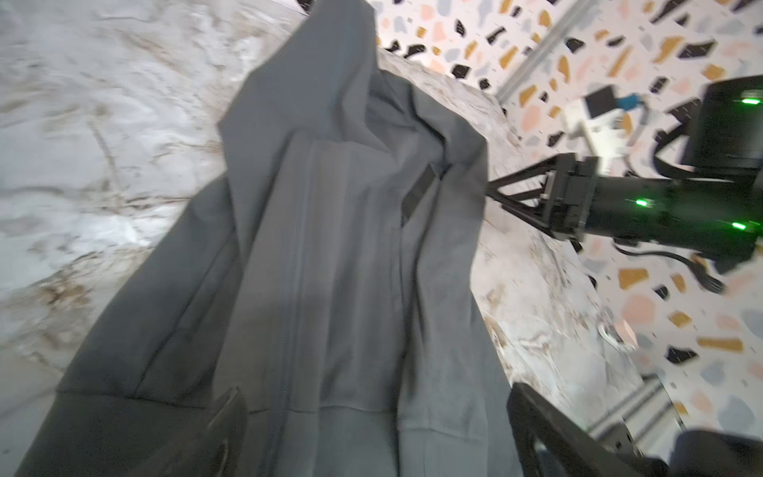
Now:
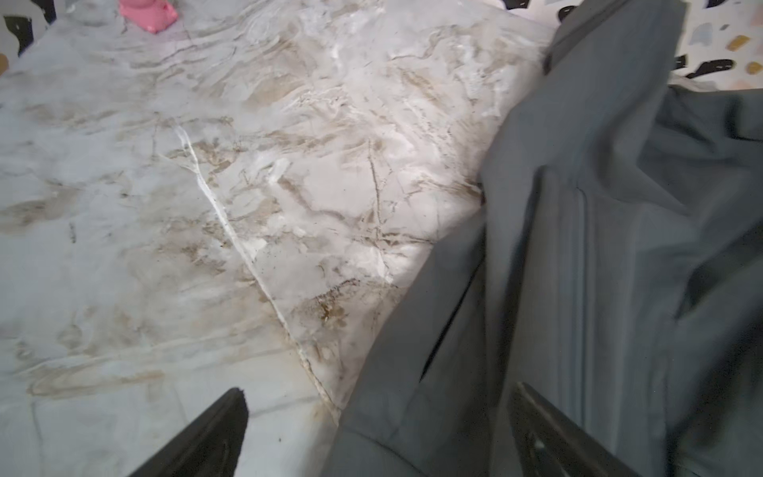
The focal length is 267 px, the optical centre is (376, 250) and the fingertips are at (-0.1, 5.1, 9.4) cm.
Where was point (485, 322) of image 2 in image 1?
[239, 255]
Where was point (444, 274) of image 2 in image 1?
[202, 225]
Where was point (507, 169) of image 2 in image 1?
[251, 122]
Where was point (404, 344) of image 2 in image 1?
[154, 292]
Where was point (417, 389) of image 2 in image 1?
[171, 333]
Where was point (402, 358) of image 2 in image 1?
[151, 306]
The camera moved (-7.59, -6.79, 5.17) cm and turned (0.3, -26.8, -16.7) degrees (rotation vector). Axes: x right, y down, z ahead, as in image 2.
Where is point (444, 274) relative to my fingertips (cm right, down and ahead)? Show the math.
Same point in image 1: (202, 225)
Lens distortion: small
Corrected for the turn = (202, 225) rotated by (-0.3, 26.8, 16.7) degrees = (357, 205)
Parallax in x = 357 − 444 = -87 px
Pixels from centre = 357 − 376 = -19 px
Depth = (focal length × move right − pixels from centre × move ahead) ÷ parallax = (267 × (-7.59) − (-19) × 5.17) ÷ (-87) = (-2026.53 − (-98.23)) ÷ (-87) = -1928.3 ÷ (-87) = 22.2 cm
Right of the camera = (x − centre x) × depth ÷ focal length = (444 − 376) × 22.2 ÷ 267 = 5.7 cm
Down from the camera = (y − centre y) × depth ÷ focal length = (274 − 250) × 22.2 ÷ 267 = 2.0 cm
From the fingertips = (right, down, depth) − fingertips = (5.7, 2.0, 22.2) − (-0.1, 5.1, 9.4) = (5.8, -3.1, 12.8) cm
Between the fingers? no
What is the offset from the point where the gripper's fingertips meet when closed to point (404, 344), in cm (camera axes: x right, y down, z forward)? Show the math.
Same point in image 1: (154, 292)
Lens distortion: small
Corrected for the turn = (154, 292) rotated by (-0.3, 26.8, 16.7) degrees = (311, 249)
Parallax in y = 249 − 344 = -95 px
Pixels from centre = 249 − 250 = -1 px
Depth = (focal length × move down − pixels from centre × move ahead) ÷ parallax = (267 × (-6.79) − (-1) × 5.17) ÷ (-95) = (-1812.93 − (-5.17)) ÷ (-95) = -1807.76 ÷ (-95) = 19.0 cm
Right of the camera ≈ 2.0 cm
Down from the camera ≈ 6.1 cm
From the fingertips = (right, down, depth) − fingertips = (2.0, 6.1, 19.0) − (-0.1, 5.1, 9.4) = (2.1, 1.0, 9.6) cm
Between the fingers? no
